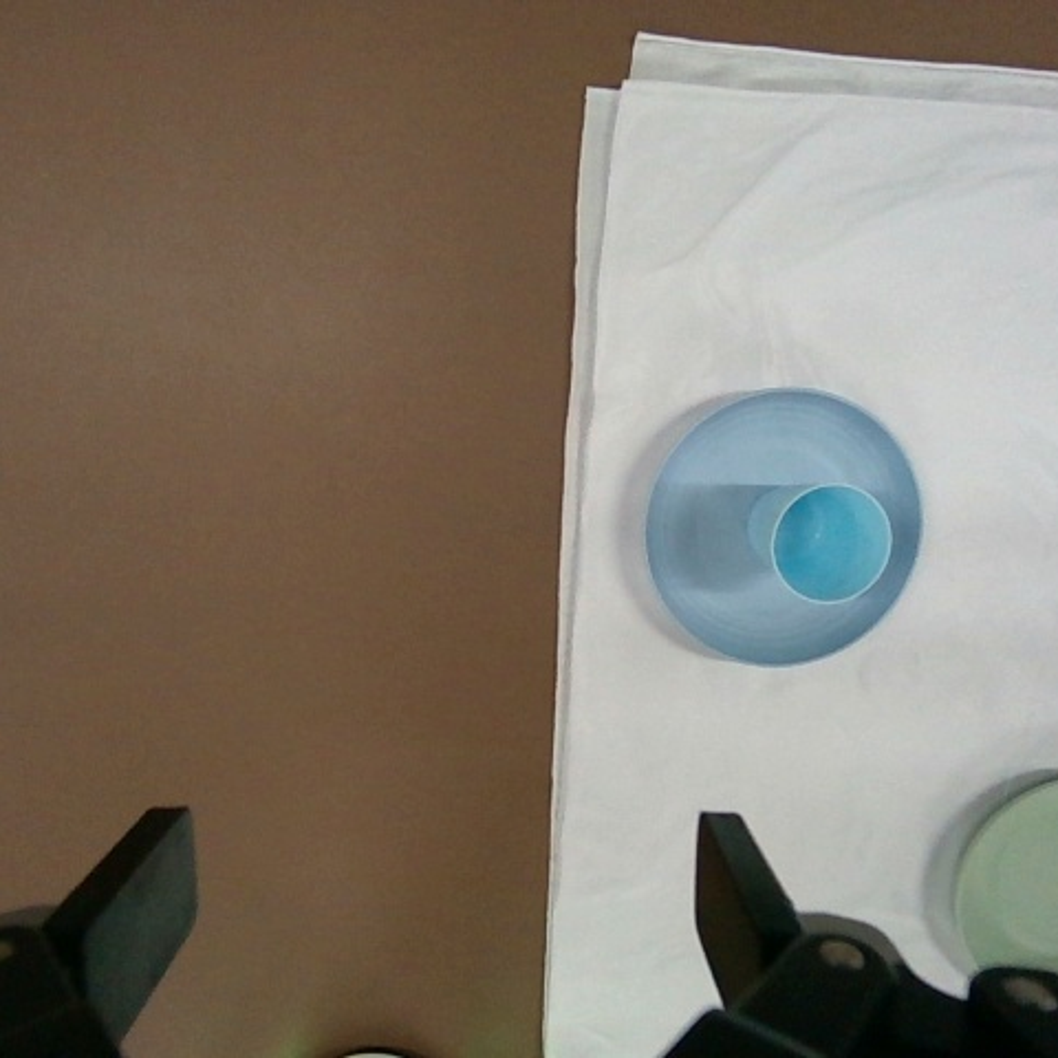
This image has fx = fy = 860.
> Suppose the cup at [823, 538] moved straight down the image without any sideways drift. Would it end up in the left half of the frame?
No
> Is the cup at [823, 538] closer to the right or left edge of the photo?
Right
